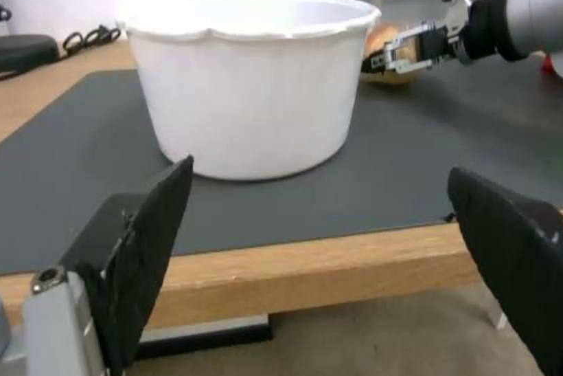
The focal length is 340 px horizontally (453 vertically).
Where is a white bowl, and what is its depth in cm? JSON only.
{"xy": [249, 75], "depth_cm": 22.7}
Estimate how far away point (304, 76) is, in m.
0.24
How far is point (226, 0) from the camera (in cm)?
39.9
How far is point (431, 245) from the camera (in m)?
0.23
